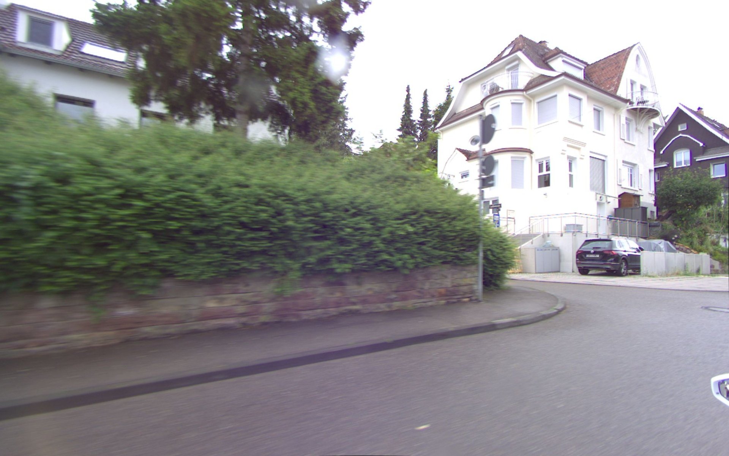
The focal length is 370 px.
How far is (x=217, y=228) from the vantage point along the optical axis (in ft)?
17.3

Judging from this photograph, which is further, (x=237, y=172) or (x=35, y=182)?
(x=237, y=172)

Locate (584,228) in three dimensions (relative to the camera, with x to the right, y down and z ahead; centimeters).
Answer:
(1146, -12, 1969)

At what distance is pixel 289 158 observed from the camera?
22.1ft

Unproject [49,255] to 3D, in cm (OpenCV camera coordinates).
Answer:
(-361, 27, 425)

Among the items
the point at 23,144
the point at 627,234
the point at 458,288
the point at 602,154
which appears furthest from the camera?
the point at 602,154

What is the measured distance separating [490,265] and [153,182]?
761 cm

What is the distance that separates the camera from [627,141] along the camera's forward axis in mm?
26336

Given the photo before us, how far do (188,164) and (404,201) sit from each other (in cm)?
363

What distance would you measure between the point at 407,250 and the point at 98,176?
15.4 feet

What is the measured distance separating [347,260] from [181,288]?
2.50 meters

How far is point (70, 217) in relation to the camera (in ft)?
14.1

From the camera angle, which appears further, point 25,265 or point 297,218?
point 297,218

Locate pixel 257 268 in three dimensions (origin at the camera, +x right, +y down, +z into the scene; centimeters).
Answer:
(-164, 55, 560)

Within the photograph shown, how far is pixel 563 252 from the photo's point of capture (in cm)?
1948

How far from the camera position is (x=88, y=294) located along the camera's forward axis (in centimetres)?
452

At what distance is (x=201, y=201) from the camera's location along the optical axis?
5077mm

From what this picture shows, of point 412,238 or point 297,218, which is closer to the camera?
point 297,218

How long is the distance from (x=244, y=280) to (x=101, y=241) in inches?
71.7

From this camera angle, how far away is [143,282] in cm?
478

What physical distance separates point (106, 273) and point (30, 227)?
901 millimetres

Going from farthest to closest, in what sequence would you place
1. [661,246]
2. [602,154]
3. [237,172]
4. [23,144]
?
[602,154] > [661,246] > [237,172] > [23,144]

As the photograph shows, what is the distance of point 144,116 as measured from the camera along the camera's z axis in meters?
5.70
